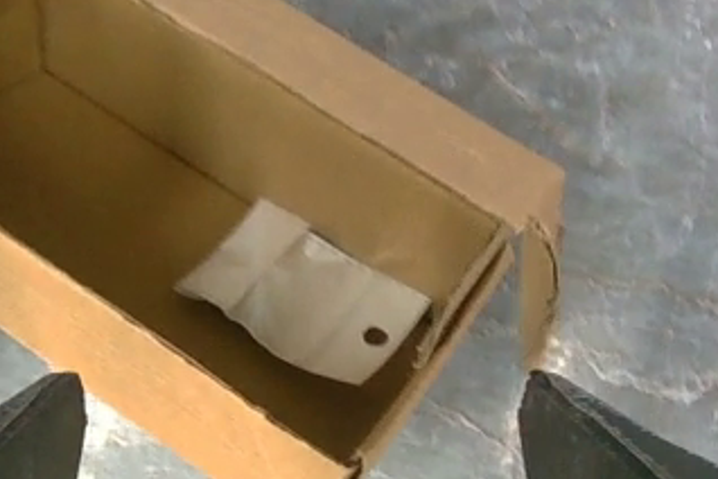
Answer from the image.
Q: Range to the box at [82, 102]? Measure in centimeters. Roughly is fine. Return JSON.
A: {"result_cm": 31}
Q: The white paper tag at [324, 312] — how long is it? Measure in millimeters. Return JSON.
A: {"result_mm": 65}
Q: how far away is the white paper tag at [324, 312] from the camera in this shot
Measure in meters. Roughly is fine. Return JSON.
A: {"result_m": 0.28}
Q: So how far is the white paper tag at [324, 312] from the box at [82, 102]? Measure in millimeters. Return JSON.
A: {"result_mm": 114}
